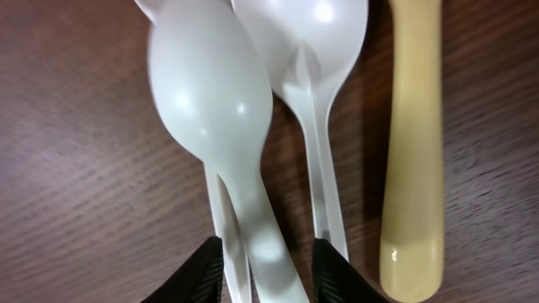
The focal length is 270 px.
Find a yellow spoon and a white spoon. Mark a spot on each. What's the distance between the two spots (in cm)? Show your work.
Yellow spoon: pixel (413, 220), depth ≈ 9.3 cm
White spoon: pixel (306, 32), depth ≈ 8.2 cm
Offset across the image ≈ 7.0 cm
Depth offset = 9.3 - 8.2 = 1.1 cm
Total distance = sqrt(offset across the image^2 + depth offset^2) = sqrt(7.0^2 + 1.1^2) = 7.1 cm
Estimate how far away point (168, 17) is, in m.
0.08
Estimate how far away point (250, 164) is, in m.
0.09
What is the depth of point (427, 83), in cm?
8.5
